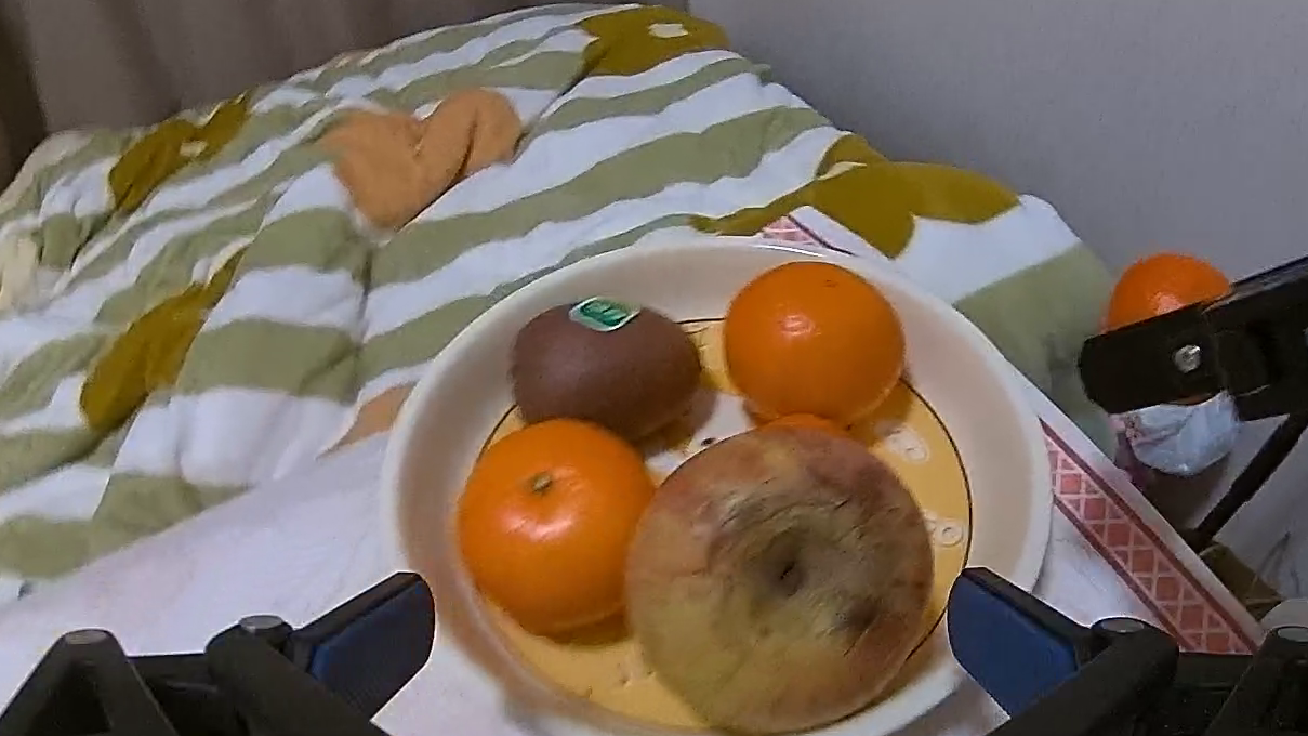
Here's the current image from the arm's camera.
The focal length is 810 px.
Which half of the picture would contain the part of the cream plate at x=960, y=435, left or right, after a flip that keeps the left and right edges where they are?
Right.
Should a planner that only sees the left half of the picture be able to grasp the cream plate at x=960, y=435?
No.
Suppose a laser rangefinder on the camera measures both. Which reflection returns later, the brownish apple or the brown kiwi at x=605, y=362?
The brown kiwi.
